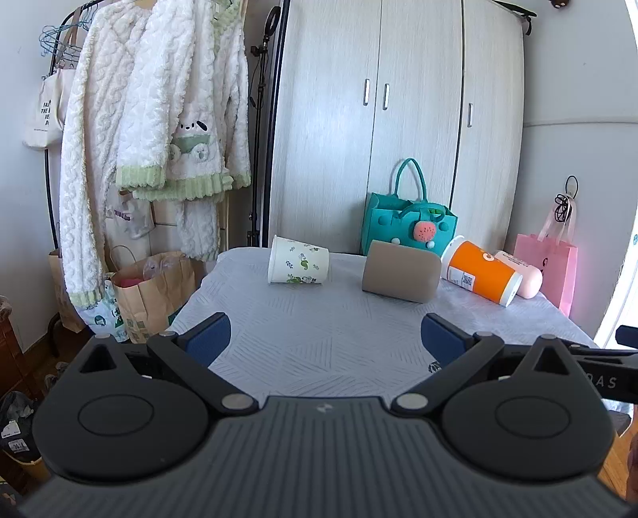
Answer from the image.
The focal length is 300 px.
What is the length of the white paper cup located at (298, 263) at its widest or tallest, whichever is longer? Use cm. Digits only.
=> 8.1
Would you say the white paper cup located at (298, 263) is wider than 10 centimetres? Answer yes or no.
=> no
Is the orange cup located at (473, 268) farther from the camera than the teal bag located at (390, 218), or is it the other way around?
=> teal bag
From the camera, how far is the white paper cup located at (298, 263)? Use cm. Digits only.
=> 39.8
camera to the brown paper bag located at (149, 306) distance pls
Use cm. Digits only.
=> 82.4
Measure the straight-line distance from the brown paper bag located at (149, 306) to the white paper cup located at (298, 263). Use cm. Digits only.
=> 69.6
